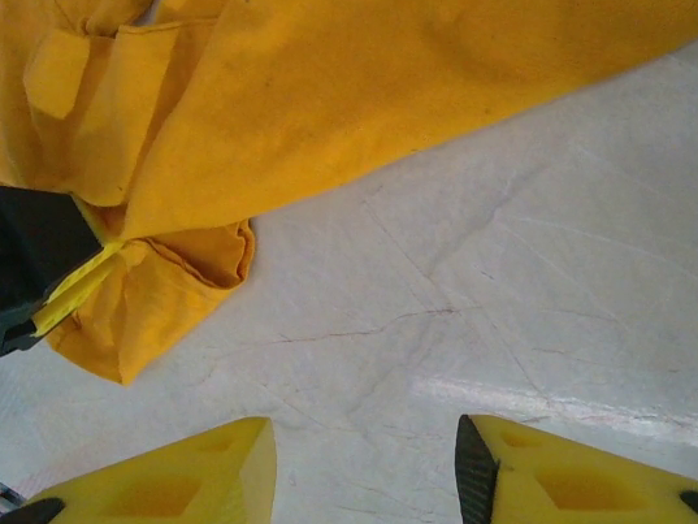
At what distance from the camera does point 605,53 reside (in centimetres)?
14.9

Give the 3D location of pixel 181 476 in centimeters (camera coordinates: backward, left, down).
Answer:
(-7.1, 2.3, 2.9)

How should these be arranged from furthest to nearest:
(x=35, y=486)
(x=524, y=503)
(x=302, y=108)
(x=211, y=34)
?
1. (x=35, y=486)
2. (x=211, y=34)
3. (x=302, y=108)
4. (x=524, y=503)

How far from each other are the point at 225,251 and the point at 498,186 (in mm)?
146

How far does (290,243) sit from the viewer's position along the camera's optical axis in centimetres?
24.7

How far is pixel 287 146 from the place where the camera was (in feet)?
0.659

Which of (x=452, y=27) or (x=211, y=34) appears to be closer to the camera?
(x=452, y=27)

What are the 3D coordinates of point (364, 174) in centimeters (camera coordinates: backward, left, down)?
(-21.2, -0.7, -3.6)

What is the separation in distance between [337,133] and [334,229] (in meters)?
0.052

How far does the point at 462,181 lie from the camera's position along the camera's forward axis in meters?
0.189

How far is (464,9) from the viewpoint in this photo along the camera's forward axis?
0.543ft

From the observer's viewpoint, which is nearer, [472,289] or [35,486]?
[472,289]

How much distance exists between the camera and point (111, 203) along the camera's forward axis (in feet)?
0.849

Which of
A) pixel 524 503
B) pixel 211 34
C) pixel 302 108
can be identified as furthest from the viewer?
pixel 211 34

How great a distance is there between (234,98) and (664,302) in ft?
0.564

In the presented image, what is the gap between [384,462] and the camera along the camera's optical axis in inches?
9.96

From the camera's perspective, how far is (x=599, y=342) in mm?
178

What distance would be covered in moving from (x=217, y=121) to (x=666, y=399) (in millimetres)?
196

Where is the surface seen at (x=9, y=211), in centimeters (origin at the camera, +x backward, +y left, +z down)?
(-23.1, 15.3, -2.3)

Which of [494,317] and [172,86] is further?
[172,86]

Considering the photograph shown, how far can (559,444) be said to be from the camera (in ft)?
0.250

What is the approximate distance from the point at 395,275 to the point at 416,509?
0.120 meters

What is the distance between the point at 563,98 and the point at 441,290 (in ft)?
0.279
